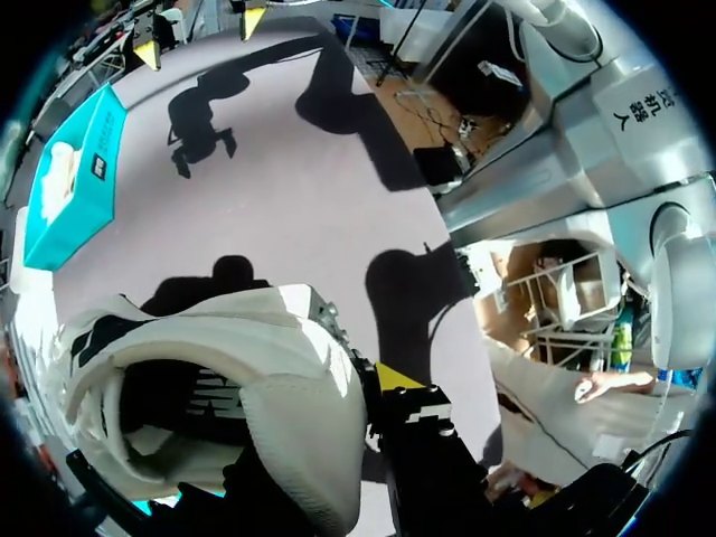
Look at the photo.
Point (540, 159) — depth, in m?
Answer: 0.381m from the camera.
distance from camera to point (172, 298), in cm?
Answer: Approximately 31.2cm.
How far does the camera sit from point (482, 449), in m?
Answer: Roughly 0.428m.
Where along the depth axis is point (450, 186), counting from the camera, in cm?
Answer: Around 97.8cm.
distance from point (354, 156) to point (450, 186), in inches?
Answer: Just about 28.8in.
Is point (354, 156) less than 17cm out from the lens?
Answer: no
